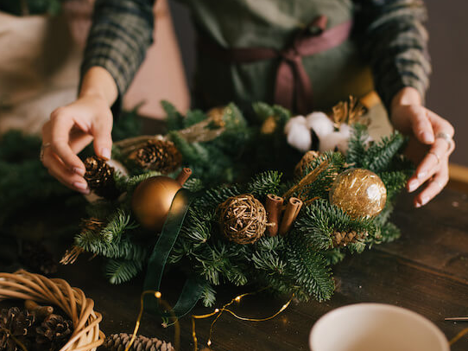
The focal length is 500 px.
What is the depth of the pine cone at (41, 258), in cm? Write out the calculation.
Endpoints: (19, 261), (57, 261)
Actual span: about 5.4 cm
Apparent span = 57 - 19 = 38 px
Distance from the camera = focal length * actual span / apparent span = 500 * 5.4 / 38 = 71.1 cm
